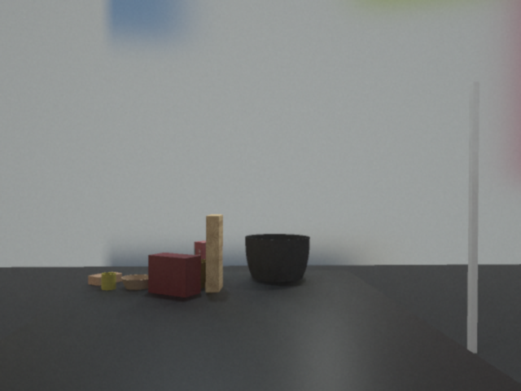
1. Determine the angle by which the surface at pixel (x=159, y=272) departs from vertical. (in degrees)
0
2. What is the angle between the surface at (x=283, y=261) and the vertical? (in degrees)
8
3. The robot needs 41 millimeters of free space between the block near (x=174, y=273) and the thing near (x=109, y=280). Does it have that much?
yes
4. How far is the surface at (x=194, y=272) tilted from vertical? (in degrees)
0
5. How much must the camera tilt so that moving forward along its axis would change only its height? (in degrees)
89
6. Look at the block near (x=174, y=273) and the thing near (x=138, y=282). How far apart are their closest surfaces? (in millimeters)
22
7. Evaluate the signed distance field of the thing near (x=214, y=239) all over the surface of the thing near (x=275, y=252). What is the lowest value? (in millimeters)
103
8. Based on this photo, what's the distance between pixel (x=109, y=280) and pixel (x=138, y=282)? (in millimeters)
67
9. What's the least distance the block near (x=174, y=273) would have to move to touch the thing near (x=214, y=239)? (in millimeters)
12
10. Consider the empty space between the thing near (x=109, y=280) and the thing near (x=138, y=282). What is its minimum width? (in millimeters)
11
